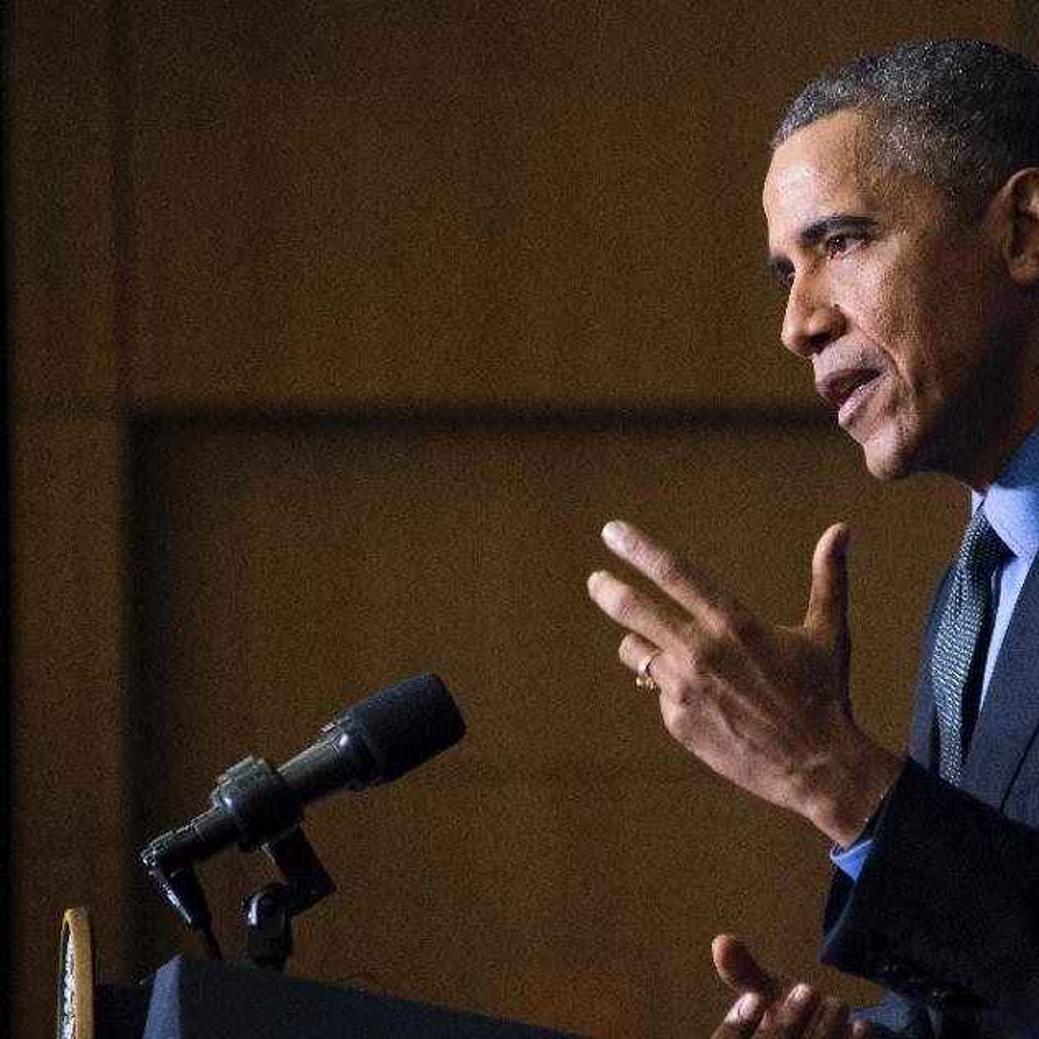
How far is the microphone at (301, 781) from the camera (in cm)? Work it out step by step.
Edges: (141, 861), (456, 700)
Real size across the view ≈ 18.7 cm
Apparent size = √((456 − 141)² + (861 − 700)²) = 354 px
Focal length ≈ 10980 px
Depth = focal length × real size ÷ apparent size = 10980 × 18.7 ÷ 354 = 580.0 cm
